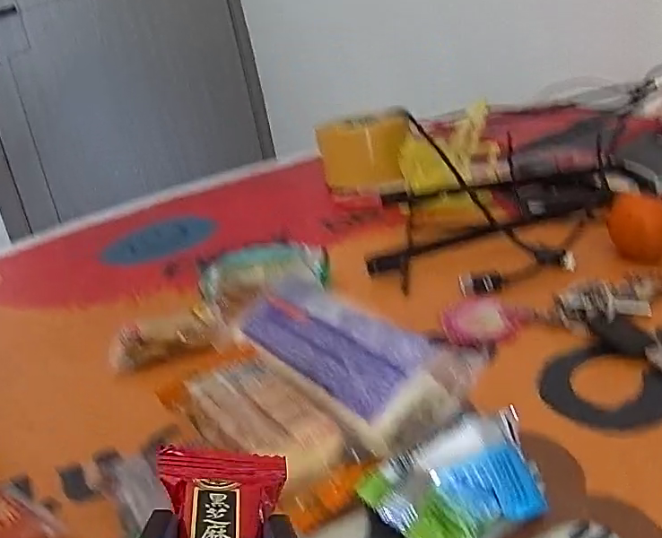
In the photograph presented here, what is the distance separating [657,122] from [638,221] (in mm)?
352

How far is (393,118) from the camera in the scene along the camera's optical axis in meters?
0.546

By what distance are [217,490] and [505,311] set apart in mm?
240

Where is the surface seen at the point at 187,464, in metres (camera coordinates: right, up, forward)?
(-0.030, -0.040, 0.133)

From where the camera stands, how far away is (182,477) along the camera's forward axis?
0.129 metres

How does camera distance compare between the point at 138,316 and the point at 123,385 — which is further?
the point at 138,316

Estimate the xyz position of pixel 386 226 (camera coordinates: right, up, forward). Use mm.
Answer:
(38, 30, 465)

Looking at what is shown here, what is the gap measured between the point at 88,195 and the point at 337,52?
93.2cm

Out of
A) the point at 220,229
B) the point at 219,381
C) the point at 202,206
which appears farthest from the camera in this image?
the point at 202,206

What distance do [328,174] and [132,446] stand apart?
13.01 inches

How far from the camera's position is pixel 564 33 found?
2.621 ft

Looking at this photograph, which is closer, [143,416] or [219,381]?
[219,381]

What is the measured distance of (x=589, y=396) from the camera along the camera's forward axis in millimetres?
268

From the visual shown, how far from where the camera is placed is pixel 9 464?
278 millimetres

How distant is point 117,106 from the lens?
6.221ft

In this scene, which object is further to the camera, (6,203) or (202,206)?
(6,203)

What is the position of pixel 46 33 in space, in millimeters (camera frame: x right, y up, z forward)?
(-787, 709, 1734)

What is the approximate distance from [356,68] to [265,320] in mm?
1186

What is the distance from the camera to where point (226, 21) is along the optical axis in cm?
194.7

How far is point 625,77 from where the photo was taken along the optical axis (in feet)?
2.386

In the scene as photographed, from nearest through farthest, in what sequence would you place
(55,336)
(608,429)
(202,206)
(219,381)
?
(608,429)
(219,381)
(55,336)
(202,206)

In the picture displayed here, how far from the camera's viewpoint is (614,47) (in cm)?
72.6

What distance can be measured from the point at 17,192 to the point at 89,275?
5.151 ft
